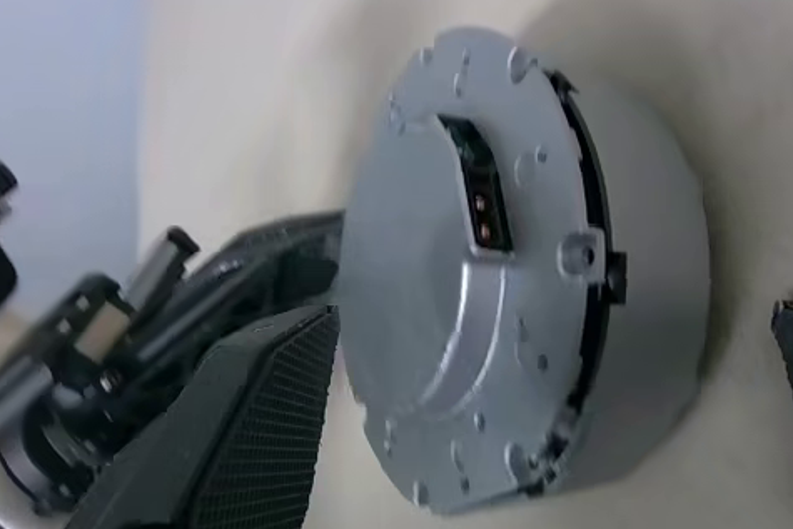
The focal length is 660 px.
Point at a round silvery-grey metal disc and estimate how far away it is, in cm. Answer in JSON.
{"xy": [459, 331], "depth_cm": 10.4}
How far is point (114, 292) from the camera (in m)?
0.178
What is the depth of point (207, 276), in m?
0.166
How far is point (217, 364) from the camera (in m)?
0.076
